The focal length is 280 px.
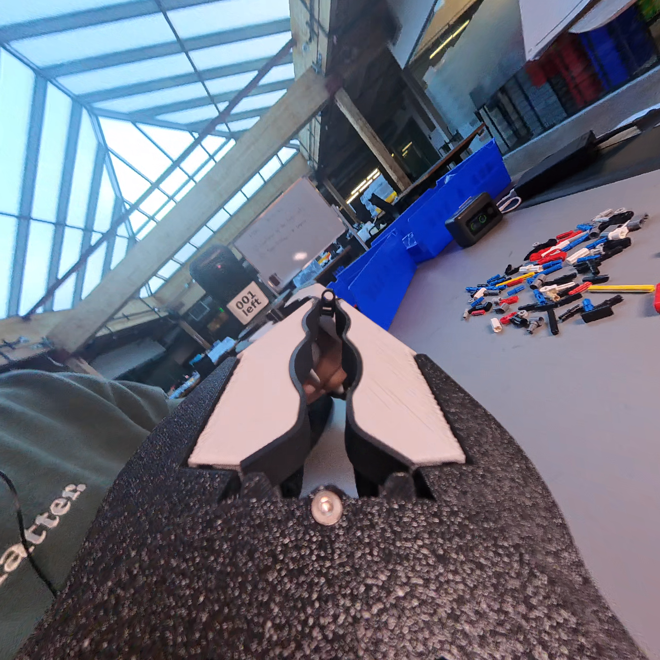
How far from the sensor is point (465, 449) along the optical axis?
0.066m

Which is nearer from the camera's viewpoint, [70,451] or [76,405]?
[70,451]

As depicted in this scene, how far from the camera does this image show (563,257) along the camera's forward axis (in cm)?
27.2

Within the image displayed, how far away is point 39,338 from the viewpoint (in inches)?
193.05

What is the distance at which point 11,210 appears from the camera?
423.7cm

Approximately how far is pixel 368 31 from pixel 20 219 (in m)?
6.310

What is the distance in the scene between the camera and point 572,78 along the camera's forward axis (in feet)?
11.475

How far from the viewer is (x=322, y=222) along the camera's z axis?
2.558 meters

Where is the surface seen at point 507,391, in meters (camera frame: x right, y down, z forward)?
(0.131, 0.045, 0.204)

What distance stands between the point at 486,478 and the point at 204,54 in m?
6.614

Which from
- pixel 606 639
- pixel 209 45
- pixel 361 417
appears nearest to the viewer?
pixel 606 639

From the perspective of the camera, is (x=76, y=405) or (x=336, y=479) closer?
(x=336, y=479)

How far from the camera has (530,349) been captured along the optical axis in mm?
219

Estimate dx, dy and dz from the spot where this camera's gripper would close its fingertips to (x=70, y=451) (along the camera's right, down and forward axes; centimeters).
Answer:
(-24.3, 12.9, 10.7)

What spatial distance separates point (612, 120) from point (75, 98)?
7.031 metres

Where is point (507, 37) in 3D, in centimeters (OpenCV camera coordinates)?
(231.7, -380.3, 360.6)

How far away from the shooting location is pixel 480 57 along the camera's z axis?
4.027 metres

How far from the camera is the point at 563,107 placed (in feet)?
12.285

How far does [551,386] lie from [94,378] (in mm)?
459

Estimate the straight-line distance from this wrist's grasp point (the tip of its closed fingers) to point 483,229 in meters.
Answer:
0.453

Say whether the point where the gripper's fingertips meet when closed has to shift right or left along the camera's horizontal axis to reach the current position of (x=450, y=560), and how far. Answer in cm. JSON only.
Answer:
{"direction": "right", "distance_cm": 2.0}

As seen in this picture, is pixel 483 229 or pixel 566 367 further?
pixel 483 229

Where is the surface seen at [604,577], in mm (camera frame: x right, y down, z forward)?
(105, 95, 106)

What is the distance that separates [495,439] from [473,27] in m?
5.992

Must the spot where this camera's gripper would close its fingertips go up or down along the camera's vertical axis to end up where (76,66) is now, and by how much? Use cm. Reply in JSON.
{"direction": "up", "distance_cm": 371.4}

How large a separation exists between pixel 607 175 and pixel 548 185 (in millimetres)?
123

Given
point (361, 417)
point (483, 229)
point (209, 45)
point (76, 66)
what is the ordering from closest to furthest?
point (361, 417)
point (483, 229)
point (76, 66)
point (209, 45)
